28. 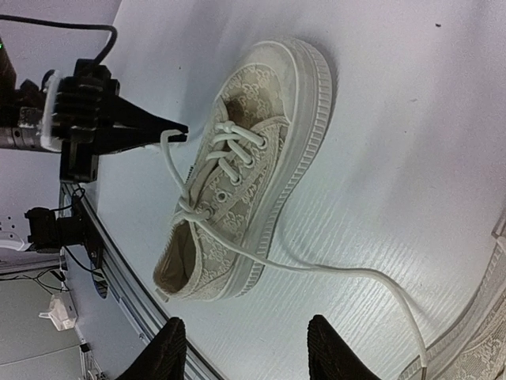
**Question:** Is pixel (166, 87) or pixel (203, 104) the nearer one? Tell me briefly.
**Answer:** Pixel (203, 104) sits closer.

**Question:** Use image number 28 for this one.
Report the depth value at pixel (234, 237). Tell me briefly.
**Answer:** Approximately 20.2 cm.

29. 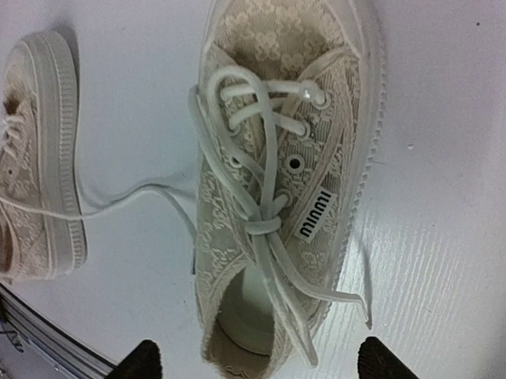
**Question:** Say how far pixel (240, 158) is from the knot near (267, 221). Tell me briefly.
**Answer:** They're about 3.1 cm apart.

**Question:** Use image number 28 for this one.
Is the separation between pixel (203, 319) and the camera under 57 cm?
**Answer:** Yes.

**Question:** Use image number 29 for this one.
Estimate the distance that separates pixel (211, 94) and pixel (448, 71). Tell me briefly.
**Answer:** I'd say 13.4 cm.

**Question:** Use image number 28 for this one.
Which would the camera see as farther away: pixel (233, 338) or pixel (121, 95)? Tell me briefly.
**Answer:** Pixel (121, 95) lies farther out.

